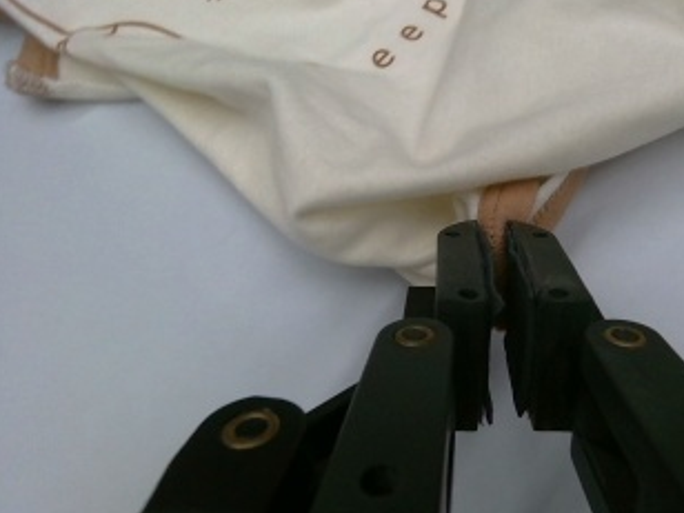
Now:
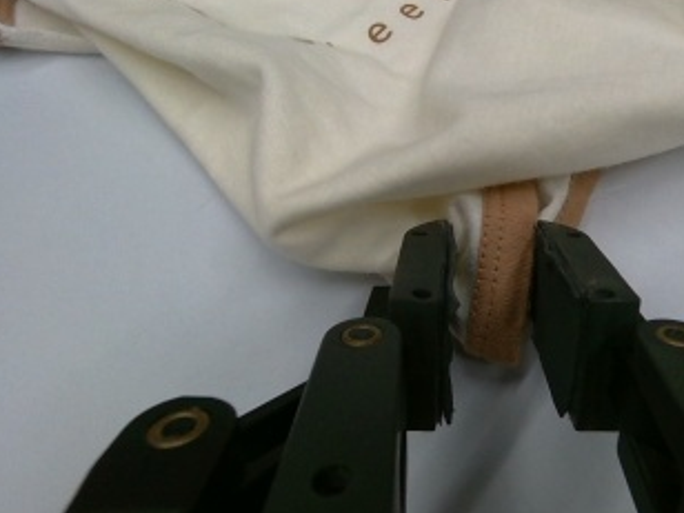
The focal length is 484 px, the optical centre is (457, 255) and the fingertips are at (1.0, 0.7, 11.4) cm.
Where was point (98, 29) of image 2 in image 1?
[131, 73]
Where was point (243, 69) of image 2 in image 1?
[255, 84]
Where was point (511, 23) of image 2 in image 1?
[516, 41]
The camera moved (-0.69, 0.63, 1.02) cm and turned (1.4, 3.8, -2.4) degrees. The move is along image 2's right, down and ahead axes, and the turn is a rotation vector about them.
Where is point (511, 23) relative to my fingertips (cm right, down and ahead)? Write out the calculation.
Match in image 1: (516, 41)
Lens distortion: small
With the camera's turn undone = (516, 41) rotated by (-1.4, -3.8, 2.4) degrees = (492, 58)
Parallax in y = 58 - 23 = 35 px
Pixels from centre = 58 - 255 = -197 px
Depth = (focal length * move down - pixels from centre * move ahead) / parallax = (484 * 0.63 - (-197) * 1.02) / 35 = (304.92 - (-200.94)) / 35 = 505.86 / 35 = 14.5 cm
Right of the camera = (x - centre x) * depth / focal length = (511 - 457) * 14.5 / 484 = 1.6 cm
Down from the camera = (y - centre y) * depth / focal length = (23 - 255) * 14.5 / 484 = -7.0 cm
Offset = (right, down, depth) - fingertips = (1.6, -7.0, 14.5) - (1.0, 0.7, 11.4) = (0.6, -7.7, 3.1) cm
Between the fingers? no
